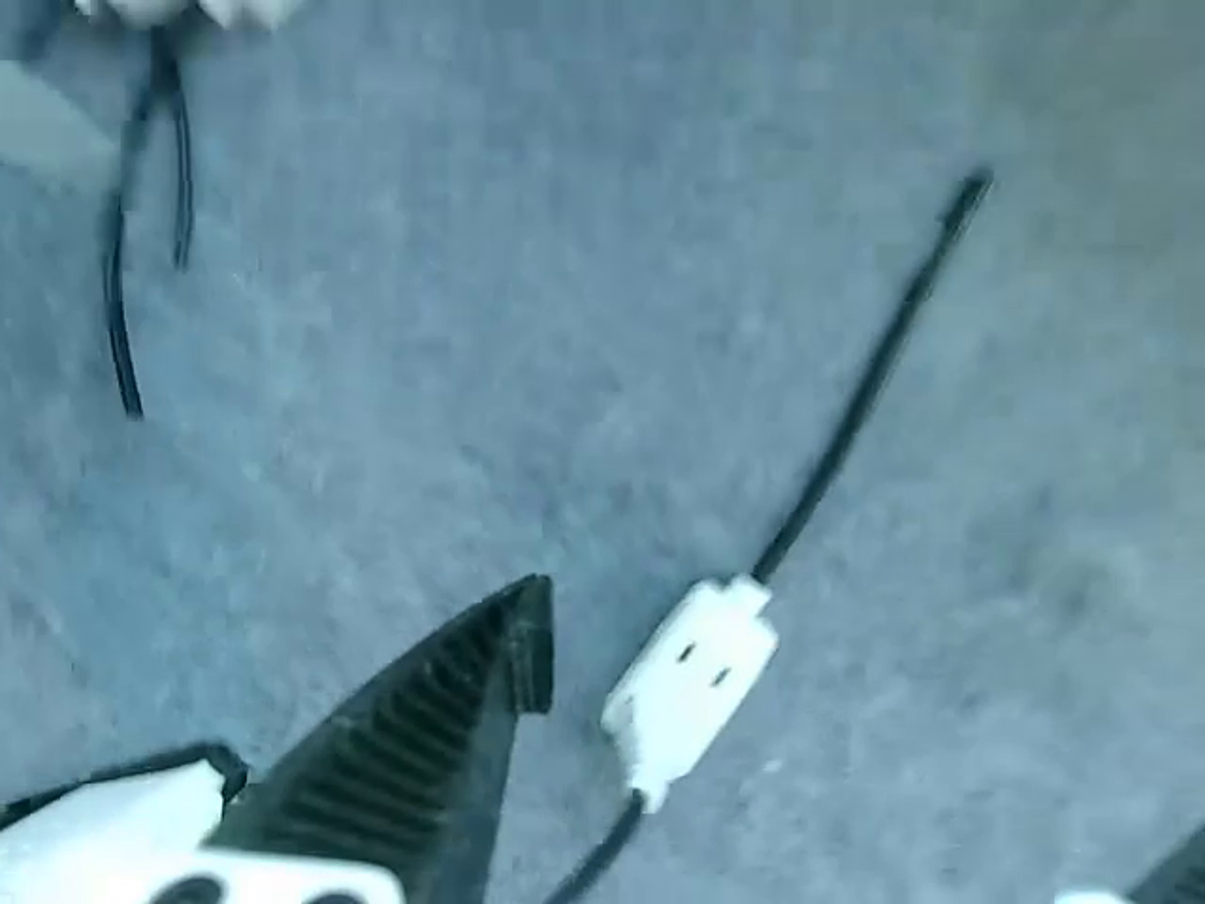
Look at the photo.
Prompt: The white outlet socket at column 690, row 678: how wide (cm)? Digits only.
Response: 3

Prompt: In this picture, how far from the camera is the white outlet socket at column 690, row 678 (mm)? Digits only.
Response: 235

